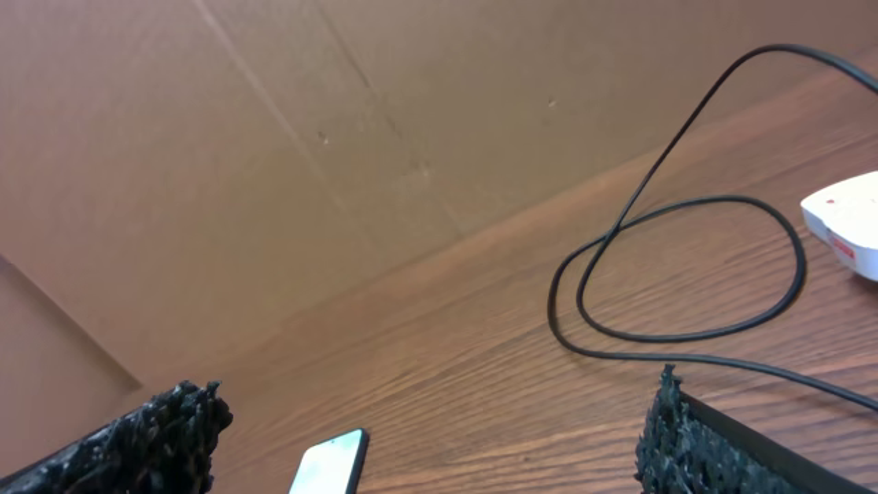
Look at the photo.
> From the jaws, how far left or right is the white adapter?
For the white adapter: 234 mm right.
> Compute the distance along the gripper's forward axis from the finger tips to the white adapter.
It's 167 mm.
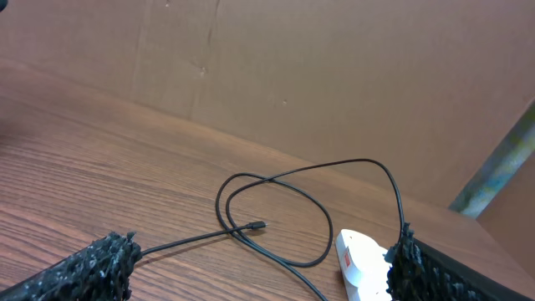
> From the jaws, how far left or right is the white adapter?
For the white adapter: 113 mm right.
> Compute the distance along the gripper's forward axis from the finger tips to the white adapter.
It's 154 mm.
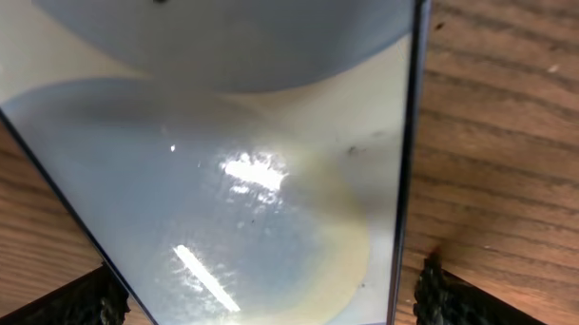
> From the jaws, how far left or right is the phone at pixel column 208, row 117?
For the phone: 13 mm left.
